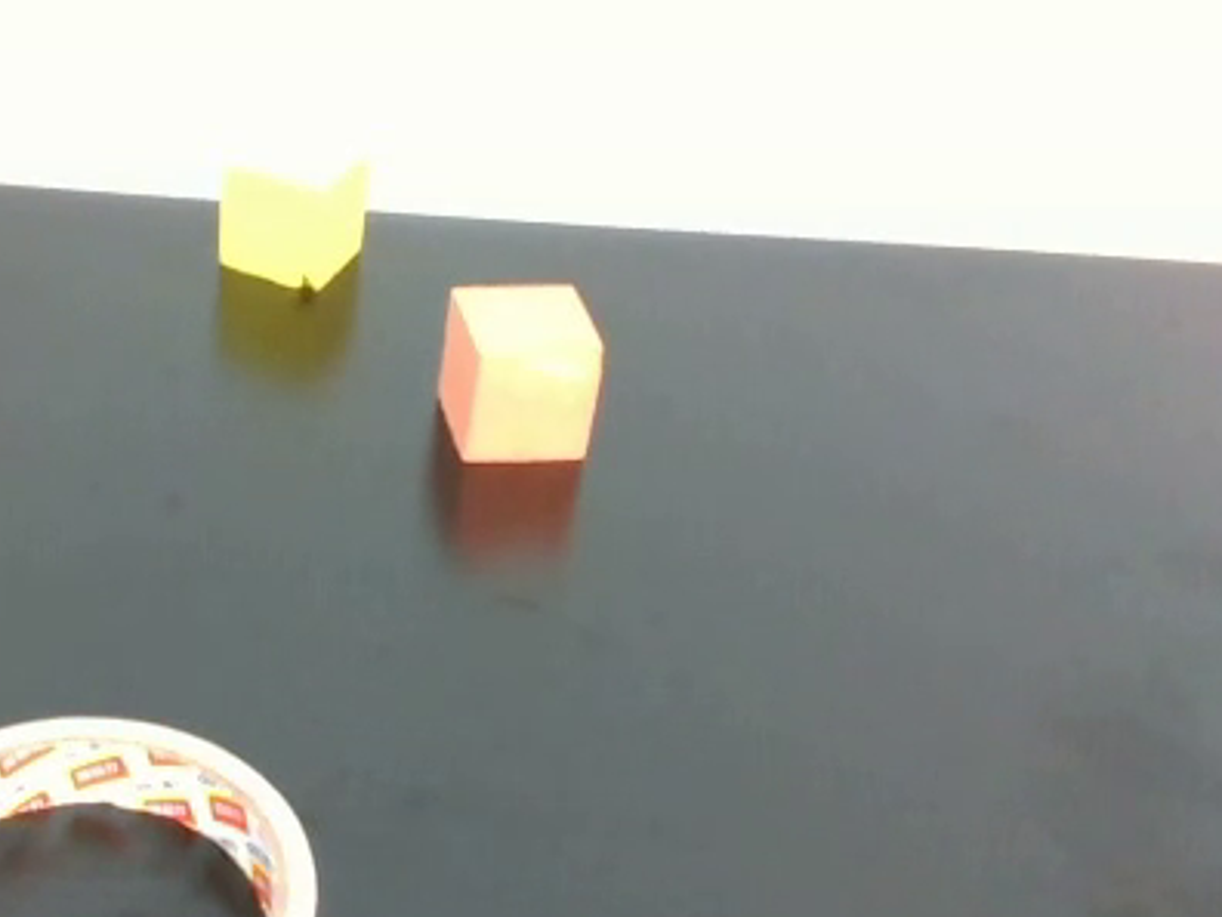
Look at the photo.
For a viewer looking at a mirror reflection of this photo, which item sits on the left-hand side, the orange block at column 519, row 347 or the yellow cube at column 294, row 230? The orange block.
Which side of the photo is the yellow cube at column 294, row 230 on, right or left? Left.
